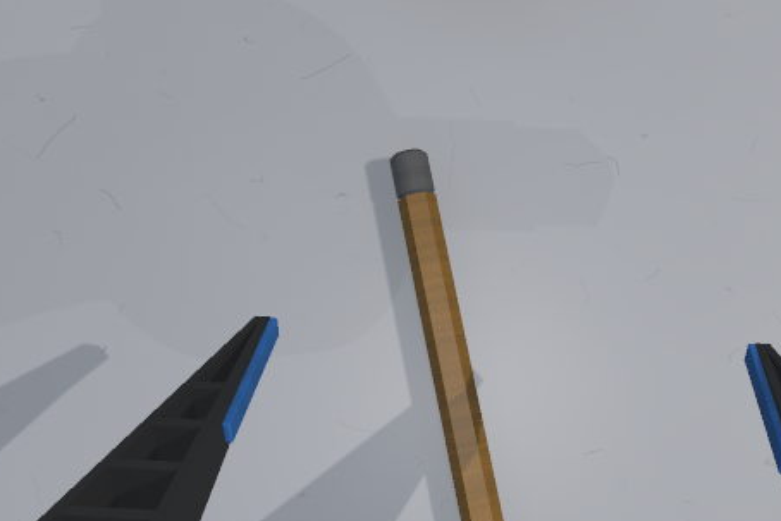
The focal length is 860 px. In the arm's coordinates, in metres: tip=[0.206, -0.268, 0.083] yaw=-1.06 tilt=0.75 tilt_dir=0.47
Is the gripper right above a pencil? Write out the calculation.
Pencil: pixel (451, 370)
Where the gripper would land if lowered straight down: (502, 353)
Error right in the picture ≈ -0.012 m
Error up in the picture ≈ -0.006 m
Picture right, in the arm's axes = (cos(yaw), sin(yaw)) = (cos(-1.06), sin(-1.06)) = (0.489, -0.872)
Picture up, in the arm's axes = (-sin(yaw), cos(yaw)) = (0.872, 0.489)
Move = error right × picture right + error up × picture up = -0.012 × (0.489, -0.872) + (-0.006) × (0.872, 0.489) = (-0.011, 0.008) m
New position = tip + move = (0.206, -0.268) + (-0.011, 0.008) = (0.195, -0.260) m
Distance to move = √((-0.011)² + 0.008²) = 0.014 m
Lined up (within 0.02 m)? 0.014 < 0.02, so yes
